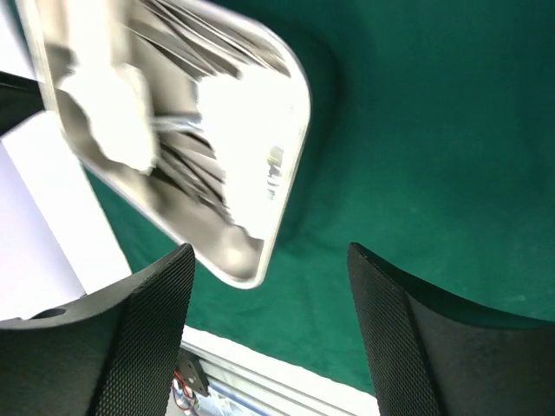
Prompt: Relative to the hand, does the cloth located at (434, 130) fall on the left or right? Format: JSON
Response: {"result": "right"}

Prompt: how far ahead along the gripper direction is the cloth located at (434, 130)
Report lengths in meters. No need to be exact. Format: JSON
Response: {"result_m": 0.04}

